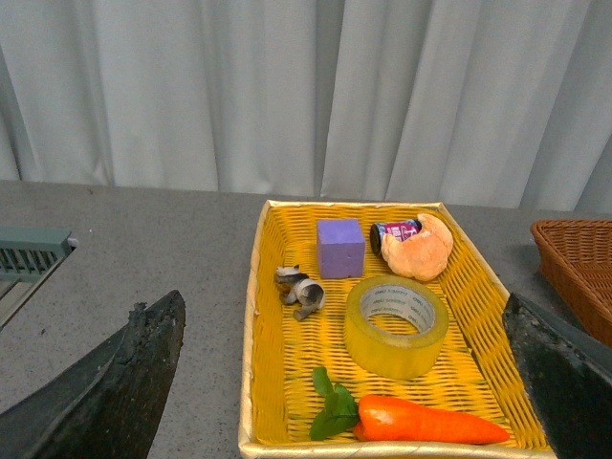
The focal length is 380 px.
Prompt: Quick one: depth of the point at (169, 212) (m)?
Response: 0.673

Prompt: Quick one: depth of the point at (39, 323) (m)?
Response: 0.450

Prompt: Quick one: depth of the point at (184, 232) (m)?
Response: 0.622

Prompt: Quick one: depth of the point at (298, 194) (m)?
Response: 0.741

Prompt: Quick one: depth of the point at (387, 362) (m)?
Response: 0.383

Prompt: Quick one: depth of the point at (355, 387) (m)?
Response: 0.387

